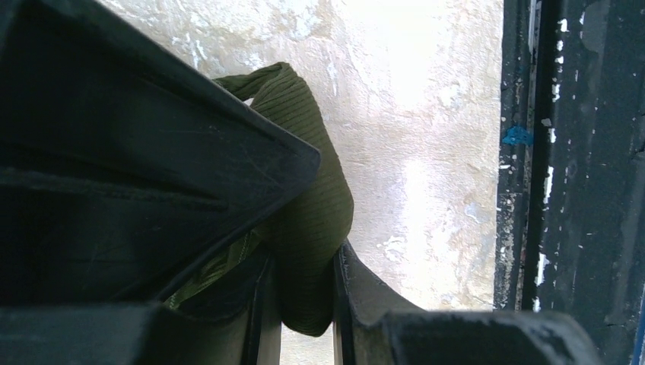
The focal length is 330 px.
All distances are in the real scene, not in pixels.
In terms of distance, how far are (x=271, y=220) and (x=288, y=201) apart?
17 mm

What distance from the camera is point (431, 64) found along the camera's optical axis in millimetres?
142

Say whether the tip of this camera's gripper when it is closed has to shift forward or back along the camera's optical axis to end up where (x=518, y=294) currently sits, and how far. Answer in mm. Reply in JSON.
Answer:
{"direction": "forward", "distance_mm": 28}

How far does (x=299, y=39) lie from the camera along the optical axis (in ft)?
0.443

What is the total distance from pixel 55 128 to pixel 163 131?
1.7cm

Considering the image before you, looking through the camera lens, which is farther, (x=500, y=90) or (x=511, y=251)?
(x=511, y=251)

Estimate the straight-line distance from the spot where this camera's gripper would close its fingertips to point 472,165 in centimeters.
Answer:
8.4

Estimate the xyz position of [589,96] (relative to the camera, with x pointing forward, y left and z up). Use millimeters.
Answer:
(147, -119, 40)

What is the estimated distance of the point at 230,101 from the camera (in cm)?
7.0

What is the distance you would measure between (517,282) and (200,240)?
0.168 meters

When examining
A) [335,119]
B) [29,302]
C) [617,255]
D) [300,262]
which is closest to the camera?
[29,302]

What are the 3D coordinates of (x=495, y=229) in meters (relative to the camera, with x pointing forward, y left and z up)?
(0.165, -0.085, -0.023)

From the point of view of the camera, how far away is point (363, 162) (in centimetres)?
15.0

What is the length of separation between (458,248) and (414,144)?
0.195 ft

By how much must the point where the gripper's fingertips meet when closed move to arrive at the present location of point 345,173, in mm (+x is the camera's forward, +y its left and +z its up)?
(3, -16, 29)

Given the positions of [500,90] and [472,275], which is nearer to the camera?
[500,90]

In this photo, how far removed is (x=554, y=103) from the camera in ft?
0.483

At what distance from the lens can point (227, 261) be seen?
130 mm

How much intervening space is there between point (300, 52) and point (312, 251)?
0.082 meters

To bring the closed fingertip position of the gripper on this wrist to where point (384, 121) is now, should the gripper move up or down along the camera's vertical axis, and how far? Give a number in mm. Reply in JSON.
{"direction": "up", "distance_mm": 52}

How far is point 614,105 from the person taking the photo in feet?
0.486

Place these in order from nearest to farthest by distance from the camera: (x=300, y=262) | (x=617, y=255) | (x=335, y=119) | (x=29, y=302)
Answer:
(x=29, y=302) < (x=300, y=262) < (x=335, y=119) < (x=617, y=255)

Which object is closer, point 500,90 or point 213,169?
point 213,169

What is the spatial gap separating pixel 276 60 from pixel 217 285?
0.094 m

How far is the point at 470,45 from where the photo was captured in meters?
0.141

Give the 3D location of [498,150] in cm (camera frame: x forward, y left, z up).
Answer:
(15.4, -8.1, 1.6)

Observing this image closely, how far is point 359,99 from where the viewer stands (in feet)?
0.470
